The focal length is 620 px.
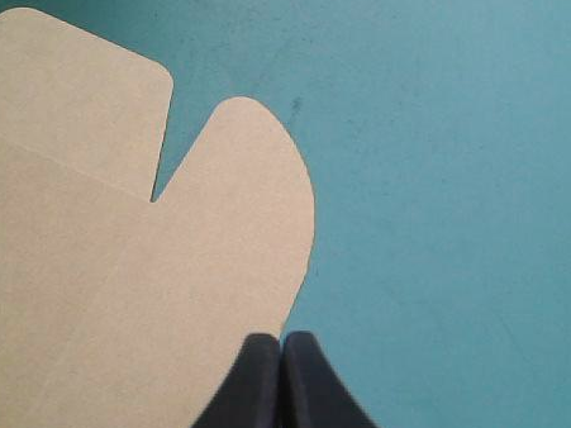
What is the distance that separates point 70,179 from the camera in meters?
0.368

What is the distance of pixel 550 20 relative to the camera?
51.6cm

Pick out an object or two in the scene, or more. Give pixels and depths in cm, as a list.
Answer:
- lid [55, 256]: 34.5 cm

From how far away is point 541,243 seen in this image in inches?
16.25

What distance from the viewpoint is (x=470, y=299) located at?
38.4 centimetres

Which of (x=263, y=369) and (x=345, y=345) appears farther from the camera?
(x=345, y=345)

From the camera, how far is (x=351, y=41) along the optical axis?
46.4 centimetres

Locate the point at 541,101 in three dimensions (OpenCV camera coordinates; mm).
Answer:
(189, -83, 472)

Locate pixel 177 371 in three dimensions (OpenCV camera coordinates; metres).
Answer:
(-0.057, 0.083, 0.330)

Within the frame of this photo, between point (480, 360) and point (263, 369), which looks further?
point (480, 360)

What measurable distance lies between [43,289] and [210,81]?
6.92 inches

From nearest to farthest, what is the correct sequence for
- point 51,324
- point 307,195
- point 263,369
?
point 263,369, point 51,324, point 307,195

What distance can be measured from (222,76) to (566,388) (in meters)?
0.288

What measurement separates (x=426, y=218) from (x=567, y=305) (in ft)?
0.329

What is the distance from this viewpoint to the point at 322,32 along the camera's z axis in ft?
1.518

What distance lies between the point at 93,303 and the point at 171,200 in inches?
3.03

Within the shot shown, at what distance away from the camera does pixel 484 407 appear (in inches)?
13.95

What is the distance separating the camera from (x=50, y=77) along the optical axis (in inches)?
15.67
